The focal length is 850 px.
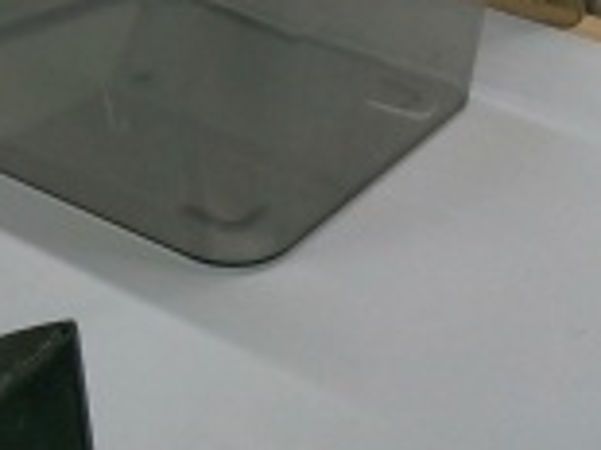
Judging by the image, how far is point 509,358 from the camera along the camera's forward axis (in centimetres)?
22.4

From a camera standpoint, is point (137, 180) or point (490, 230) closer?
point (137, 180)

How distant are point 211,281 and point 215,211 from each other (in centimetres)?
2.1

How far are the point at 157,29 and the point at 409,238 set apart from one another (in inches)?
3.98

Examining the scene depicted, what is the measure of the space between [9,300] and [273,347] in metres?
0.073

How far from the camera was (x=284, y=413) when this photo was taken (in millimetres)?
206

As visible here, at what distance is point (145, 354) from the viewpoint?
0.222 meters

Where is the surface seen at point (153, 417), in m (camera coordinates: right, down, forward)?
(-0.034, 0.046, 0.204)

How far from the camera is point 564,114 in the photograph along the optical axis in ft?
1.144

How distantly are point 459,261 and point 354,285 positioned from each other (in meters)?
0.036

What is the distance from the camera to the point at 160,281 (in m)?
0.248

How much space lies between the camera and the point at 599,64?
1.289 feet

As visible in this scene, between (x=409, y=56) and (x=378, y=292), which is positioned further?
(x=409, y=56)

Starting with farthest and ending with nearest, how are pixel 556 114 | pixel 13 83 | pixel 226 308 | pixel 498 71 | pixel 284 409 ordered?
pixel 498 71 → pixel 556 114 → pixel 13 83 → pixel 226 308 → pixel 284 409

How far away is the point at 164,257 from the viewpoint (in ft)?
0.843

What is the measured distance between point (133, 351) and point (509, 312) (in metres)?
0.105

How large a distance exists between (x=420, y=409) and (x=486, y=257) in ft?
0.235

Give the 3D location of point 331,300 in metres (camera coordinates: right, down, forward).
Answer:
(0.010, 0.022, 0.242)

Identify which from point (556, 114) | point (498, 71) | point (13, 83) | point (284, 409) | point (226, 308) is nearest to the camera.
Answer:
point (284, 409)

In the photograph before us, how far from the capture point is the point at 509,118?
34.2 centimetres

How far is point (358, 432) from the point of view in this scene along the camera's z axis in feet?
0.660

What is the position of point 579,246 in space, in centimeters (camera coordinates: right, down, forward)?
(9.2, 0.7, 27.0)
